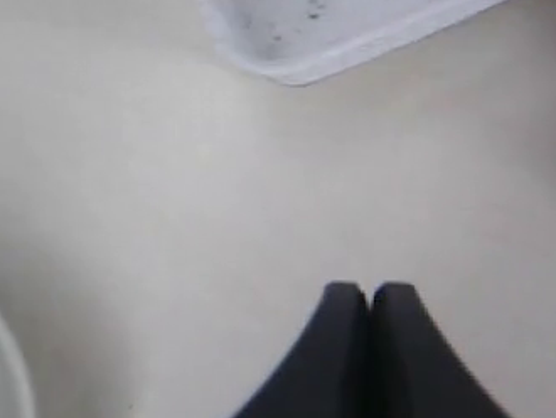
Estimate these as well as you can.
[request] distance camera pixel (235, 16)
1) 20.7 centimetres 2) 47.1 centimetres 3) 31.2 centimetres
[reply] 3
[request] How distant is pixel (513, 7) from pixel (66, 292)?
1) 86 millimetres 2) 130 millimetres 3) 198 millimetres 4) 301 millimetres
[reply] 3
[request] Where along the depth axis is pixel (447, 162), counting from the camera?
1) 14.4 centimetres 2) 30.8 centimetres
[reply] 2
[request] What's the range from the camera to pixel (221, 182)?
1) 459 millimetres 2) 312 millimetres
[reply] 2
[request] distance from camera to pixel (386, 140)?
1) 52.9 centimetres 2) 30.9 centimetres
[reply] 2
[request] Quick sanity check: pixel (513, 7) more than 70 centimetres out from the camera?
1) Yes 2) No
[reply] 2
